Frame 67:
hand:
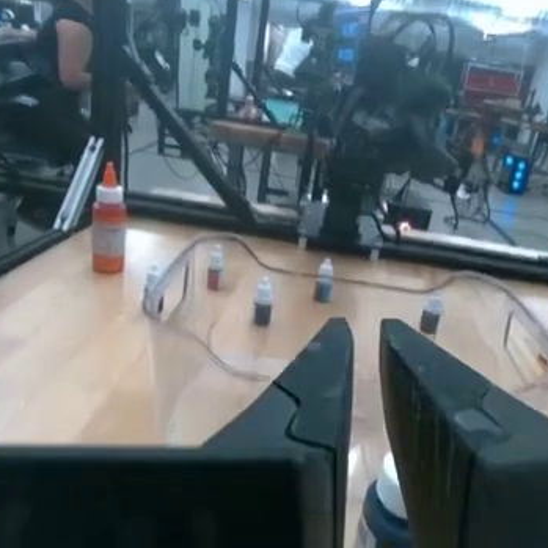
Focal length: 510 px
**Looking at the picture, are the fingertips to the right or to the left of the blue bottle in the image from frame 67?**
left

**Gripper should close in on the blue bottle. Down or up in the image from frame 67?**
down

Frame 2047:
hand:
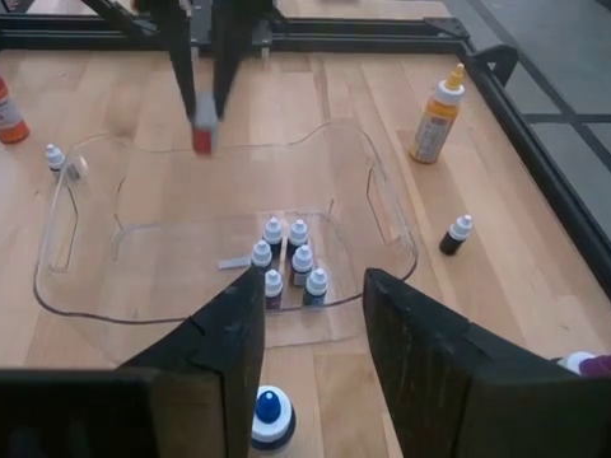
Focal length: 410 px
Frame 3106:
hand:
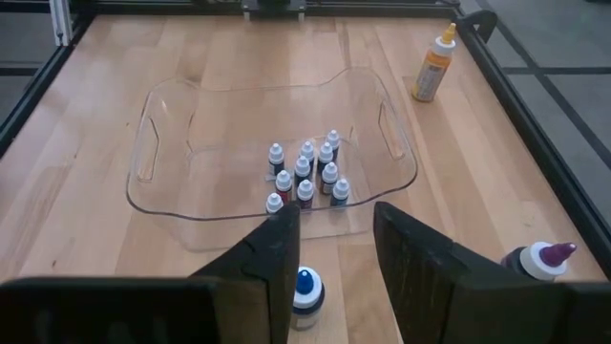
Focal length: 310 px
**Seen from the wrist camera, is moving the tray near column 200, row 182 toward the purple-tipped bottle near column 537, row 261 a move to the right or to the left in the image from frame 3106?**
right

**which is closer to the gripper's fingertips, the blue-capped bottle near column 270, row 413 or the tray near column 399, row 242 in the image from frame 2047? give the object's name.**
the blue-capped bottle

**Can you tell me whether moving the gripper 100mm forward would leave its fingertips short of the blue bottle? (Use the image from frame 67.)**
nope

